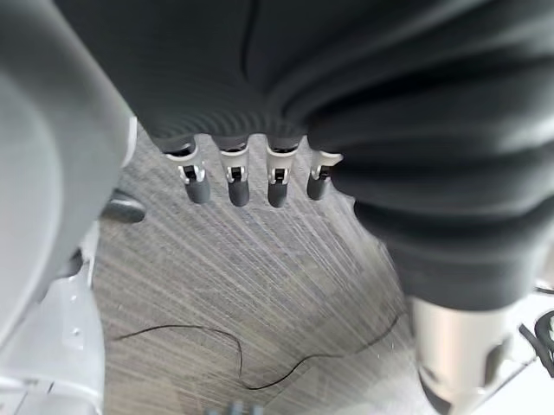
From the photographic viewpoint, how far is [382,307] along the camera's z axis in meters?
1.24

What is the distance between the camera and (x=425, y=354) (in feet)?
0.28

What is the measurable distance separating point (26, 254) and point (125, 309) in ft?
2.08

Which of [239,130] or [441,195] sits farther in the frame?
[239,130]

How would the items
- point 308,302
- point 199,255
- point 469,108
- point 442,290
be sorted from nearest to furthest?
point 469,108
point 442,290
point 199,255
point 308,302

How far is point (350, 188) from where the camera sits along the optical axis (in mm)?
78

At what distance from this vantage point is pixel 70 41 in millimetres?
160

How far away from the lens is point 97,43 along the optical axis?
0.06 metres

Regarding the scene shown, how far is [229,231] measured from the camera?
733 mm

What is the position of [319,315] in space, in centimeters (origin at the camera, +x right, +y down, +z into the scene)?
(15.6, 37.5, 109.6)

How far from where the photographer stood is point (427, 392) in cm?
10.7

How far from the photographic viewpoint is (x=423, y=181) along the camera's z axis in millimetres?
56

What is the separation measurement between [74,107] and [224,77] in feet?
0.56

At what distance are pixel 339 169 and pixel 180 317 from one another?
2.830ft

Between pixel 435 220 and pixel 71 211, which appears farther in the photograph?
pixel 71 211

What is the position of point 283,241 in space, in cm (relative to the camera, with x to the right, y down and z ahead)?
(0.6, 5.7, 82.3)

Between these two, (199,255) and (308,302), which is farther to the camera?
(308,302)

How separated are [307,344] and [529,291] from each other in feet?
3.99

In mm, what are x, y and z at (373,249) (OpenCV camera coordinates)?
(343, 98, 1001)

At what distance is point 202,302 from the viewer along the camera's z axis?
0.82m

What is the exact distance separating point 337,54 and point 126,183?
62.0 centimetres

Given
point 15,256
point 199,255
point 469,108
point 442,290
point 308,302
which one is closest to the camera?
point 469,108
